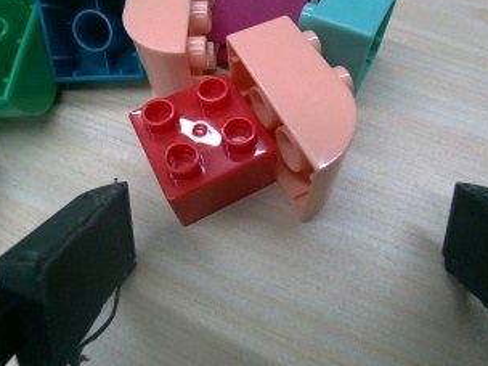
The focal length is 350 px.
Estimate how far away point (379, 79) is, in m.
0.129
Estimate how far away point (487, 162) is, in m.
0.112
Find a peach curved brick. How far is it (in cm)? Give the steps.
Pixel: (297, 89)
Opposite edges: (266, 128), (350, 90)
Size in the image = sqrt((350 - 266)**2 + (128 - 90)**2) = 92 px
Actual size ~ 2.3 cm
Distance = focal length * actual size / size in the image = 350 * 2.3 / 92 = 8.7 cm
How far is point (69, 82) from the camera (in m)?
0.131
